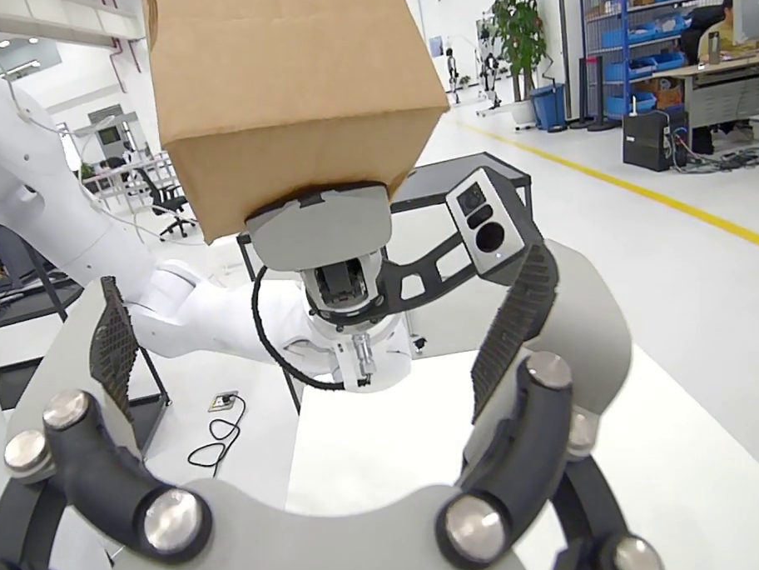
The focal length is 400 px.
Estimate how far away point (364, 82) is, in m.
0.111
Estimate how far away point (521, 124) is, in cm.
517.5
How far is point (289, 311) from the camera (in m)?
0.355
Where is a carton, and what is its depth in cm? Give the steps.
Position in the image: (282, 44)
Opposite edges: (155, 94), (418, 29)
Size in pixels = √((418 − 155)² + (94 − 29)²) = 271 px
True size ≈ 7.8 cm
Distance from the camera = focal length × true size ÷ size in pixels = 400 × 7.8 ÷ 271 = 11.5 cm
